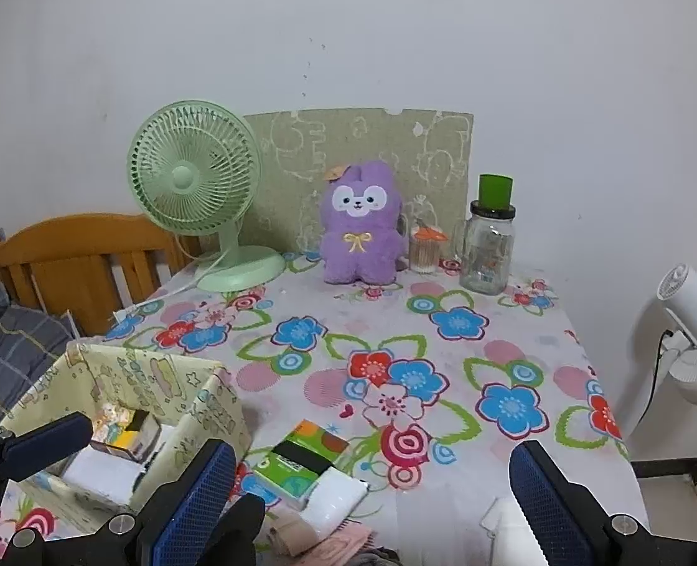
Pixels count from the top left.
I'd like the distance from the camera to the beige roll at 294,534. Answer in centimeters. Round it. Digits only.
23
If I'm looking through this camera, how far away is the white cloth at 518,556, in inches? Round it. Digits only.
8
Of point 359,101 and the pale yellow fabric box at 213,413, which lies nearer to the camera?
pale yellow fabric box at 213,413
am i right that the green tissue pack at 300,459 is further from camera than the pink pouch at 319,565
Yes.
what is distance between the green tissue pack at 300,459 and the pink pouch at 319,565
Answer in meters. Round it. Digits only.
0.10
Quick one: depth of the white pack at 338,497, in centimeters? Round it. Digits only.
26
